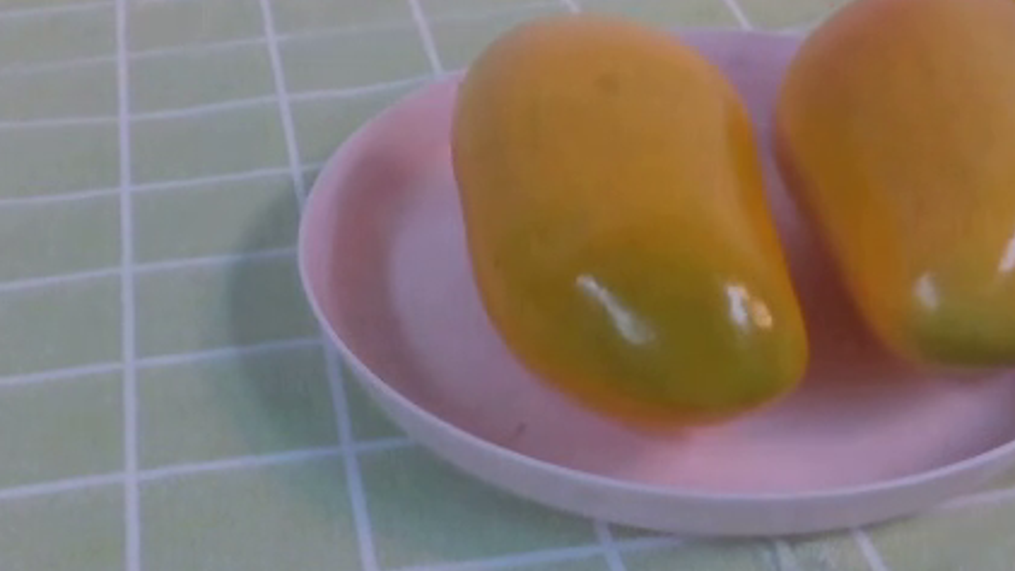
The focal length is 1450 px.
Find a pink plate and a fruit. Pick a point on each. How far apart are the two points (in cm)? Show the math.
Pink plate: pixel (876, 442), depth: about 30.8 cm
Fruit: pixel (625, 249), depth: about 28.2 cm
Gap in the image plane: about 6.9 cm
Depth gap = 30.8 - 28.2 = 2.6 cm
Straight-line distance = sqrt(gap in the image plane^2 + depth gap^2) = sqrt(6.9^2 + 2.6^2) = 7.4 cm
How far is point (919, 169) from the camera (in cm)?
29.9
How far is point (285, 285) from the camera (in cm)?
37.4
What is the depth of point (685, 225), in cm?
28.1
